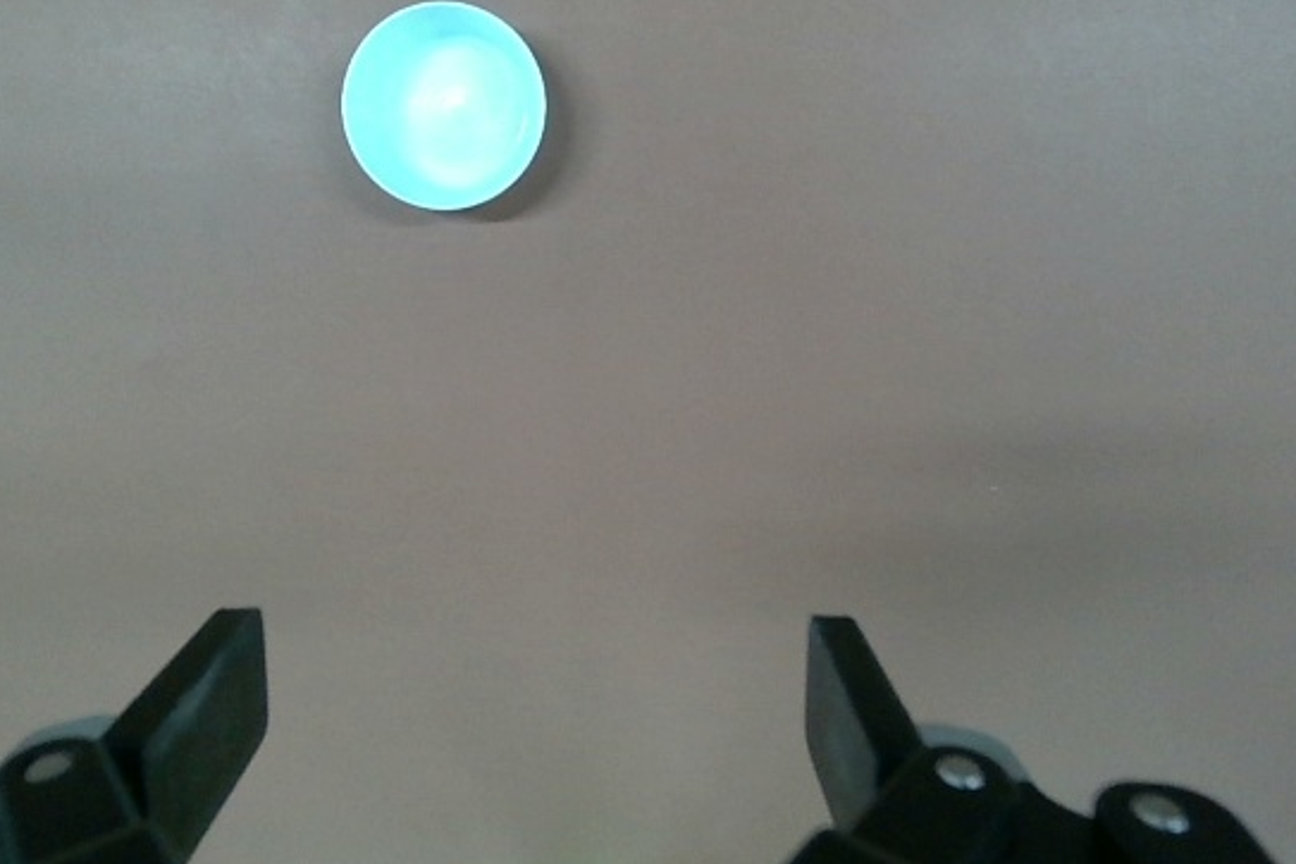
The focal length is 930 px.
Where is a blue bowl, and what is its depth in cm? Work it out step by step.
Pixel: (442, 103)
Opposite edges: (443, 1), (443, 208)
Size in pixels = 208 - 1 = 207 px
Physical size: about 12.2 cm
Depth = focal length * physical size / size in pixels = 930 * 12.2 / 207 = 54.8 cm
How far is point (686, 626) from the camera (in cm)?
60.3
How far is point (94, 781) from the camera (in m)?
0.106
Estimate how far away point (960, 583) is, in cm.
59.1
